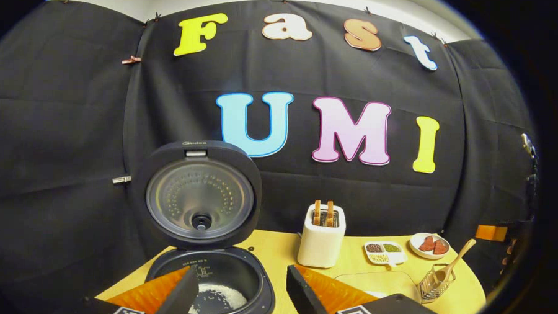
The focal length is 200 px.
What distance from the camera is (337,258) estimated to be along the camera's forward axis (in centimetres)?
58.2

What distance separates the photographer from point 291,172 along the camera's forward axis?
32.47 inches

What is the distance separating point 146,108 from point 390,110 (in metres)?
1.193

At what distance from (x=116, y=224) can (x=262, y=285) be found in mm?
861

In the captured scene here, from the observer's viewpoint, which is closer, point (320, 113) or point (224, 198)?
point (224, 198)

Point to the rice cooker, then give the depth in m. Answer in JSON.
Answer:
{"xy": [211, 298], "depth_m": 0.305}

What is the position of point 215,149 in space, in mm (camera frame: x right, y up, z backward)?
(-100, 15, -301)

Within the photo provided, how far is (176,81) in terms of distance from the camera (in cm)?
84.4

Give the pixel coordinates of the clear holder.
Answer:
(434, 283)

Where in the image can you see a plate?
[428, 244]

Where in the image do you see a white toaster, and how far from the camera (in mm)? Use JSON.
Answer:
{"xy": [321, 240], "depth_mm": 516}

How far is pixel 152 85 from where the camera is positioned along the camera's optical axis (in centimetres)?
82.0

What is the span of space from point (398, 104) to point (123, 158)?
1.377 metres

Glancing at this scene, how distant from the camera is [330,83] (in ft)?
2.646

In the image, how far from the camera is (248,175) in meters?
0.342

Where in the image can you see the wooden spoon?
(456,260)

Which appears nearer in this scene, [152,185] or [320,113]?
[152,185]

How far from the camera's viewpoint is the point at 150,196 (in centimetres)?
30.0

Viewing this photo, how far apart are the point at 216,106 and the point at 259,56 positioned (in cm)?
34.1

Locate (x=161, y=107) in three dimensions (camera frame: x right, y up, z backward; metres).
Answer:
(-0.559, 0.298, -0.824)

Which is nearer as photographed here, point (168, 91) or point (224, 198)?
point (224, 198)

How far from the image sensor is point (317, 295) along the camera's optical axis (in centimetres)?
8.5
